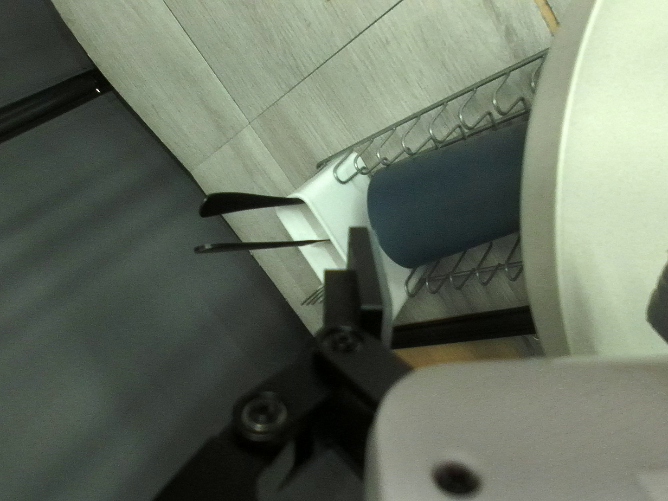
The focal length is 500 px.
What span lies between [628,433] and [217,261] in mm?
682

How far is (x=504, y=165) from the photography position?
331 mm

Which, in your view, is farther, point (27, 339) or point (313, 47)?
point (27, 339)

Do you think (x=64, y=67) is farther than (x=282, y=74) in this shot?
Yes

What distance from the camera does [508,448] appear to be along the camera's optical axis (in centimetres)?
6.9

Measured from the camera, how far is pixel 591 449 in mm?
68

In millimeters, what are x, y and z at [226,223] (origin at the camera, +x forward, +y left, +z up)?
(728, 158, 39)

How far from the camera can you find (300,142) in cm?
53.6

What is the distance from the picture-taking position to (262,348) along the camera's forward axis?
71.3 cm

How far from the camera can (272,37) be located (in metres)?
0.473

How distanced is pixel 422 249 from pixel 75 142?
516 millimetres

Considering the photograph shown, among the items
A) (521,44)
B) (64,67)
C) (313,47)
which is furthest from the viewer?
(64,67)

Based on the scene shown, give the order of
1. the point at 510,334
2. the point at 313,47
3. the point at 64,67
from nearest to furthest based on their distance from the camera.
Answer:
the point at 313,47 < the point at 510,334 < the point at 64,67

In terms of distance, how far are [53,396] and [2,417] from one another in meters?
0.051

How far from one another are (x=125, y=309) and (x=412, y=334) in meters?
0.361

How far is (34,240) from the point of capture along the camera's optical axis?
591 mm

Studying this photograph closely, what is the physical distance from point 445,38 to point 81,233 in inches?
19.35

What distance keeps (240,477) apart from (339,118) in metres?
0.437

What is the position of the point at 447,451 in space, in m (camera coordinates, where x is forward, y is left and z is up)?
(0.069, -0.016, -0.027)

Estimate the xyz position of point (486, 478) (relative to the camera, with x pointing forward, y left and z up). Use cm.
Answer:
(6.6, -2.0, -3.0)

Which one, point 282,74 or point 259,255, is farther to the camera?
point 259,255

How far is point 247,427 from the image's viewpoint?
92 millimetres

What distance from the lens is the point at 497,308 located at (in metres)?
0.525
